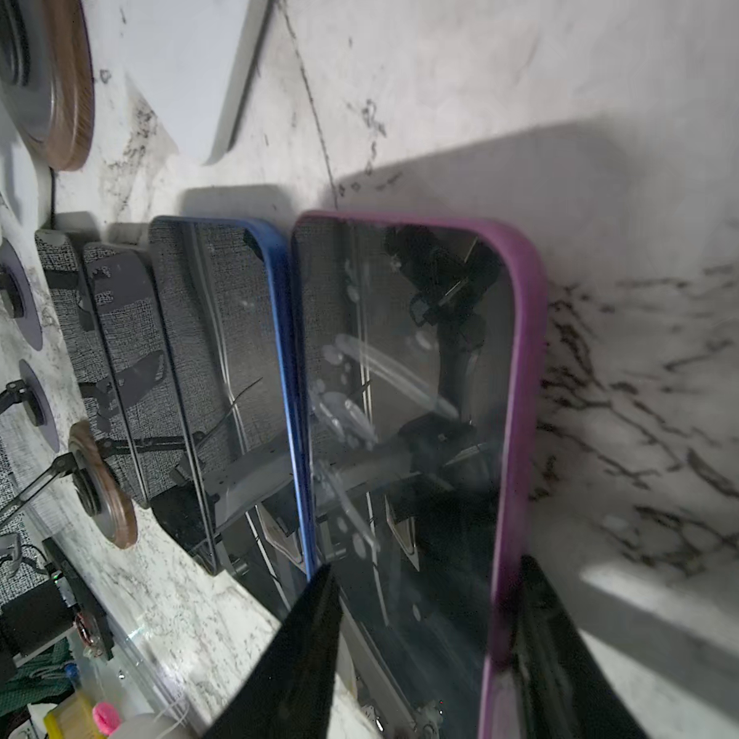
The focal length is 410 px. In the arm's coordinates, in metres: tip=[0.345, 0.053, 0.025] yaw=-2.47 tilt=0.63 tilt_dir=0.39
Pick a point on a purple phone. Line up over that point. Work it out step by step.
Purple phone: at (414, 383)
Where the gripper would land: (418, 577)
Offset right in the image ≈ 0.000 m
Offset up in the image ≈ 0.046 m
Image right, in the arm's axes = (cos(yaw), sin(yaw)) = (cos(-2.47), sin(-2.47)) = (-0.783, -0.622)
Image up, in the arm's axes = (-sin(yaw), cos(yaw)) = (0.622, -0.783)
Move = offset right × image right + offset up × image up = 0.000 × (-0.783, -0.622) + 0.046 × (0.622, -0.783) = (0.029, -0.036) m
Target = tip + move = (0.345, 0.053) + (0.029, -0.036) = (0.374, 0.017) m
Distance to move = √(0.029² + (-0.036)²) = 0.046 m
Lined up to begin with (within 0.02 m)? 0.046 ≥ 0.02, so no
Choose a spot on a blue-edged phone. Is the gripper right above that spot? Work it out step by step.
Blue-edged phone: at (228, 357)
Where the gripper would land: (418, 577)
Offset right in the image ≈ -0.076 m
Offset up in the image ≈ 0.036 m
Image right, in the arm's axes = (cos(yaw), sin(yaw)) = (cos(-2.47), sin(-2.47)) = (-0.783, -0.622)
Image up, in the arm's axes = (-sin(yaw), cos(yaw)) = (0.622, -0.783)
Move = offset right × image right + offset up × image up = -0.076 × (-0.783, -0.622) + 0.036 × (0.622, -0.783) = (0.082, 0.019) m
Target = tip + move = (0.345, 0.053) + (0.082, 0.019) = (0.427, 0.072) m
Distance to move = √(0.082² + 0.019²) = 0.084 m
Lined up (within 0.02 m)? 0.084 ≥ 0.02, so no
